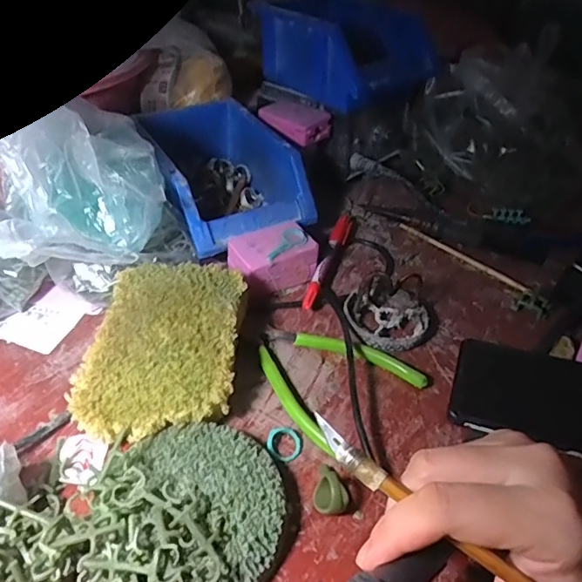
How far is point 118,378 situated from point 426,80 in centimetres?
45.1

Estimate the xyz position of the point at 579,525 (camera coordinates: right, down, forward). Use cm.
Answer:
(10.6, 8.6, 18.6)

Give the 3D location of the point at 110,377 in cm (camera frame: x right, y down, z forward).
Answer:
(-11.4, 5.5, 32.1)

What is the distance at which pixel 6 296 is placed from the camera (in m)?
0.386

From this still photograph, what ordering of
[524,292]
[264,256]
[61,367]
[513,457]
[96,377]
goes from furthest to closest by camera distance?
[524,292] > [264,256] > [61,367] > [96,377] > [513,457]

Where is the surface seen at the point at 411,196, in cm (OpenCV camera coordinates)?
(13.0, -10.2, 54.7)

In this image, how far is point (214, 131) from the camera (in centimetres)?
56.2

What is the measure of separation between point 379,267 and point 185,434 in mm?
250

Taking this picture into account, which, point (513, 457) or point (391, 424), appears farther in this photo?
point (391, 424)

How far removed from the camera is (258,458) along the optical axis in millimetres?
302

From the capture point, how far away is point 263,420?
347 millimetres

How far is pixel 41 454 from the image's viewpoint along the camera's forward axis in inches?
12.58

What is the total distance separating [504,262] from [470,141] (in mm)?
126

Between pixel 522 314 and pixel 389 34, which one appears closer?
pixel 522 314

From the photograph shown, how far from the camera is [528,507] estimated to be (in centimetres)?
18.8

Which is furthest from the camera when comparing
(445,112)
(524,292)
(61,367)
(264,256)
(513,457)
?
(445,112)

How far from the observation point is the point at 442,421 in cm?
35.5

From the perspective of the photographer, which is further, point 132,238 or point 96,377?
point 132,238

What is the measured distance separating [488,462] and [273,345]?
211 millimetres

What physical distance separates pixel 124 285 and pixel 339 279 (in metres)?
0.192

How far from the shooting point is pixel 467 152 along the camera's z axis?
1.701ft

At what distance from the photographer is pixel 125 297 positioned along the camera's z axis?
1.171ft

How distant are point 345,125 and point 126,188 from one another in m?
0.257
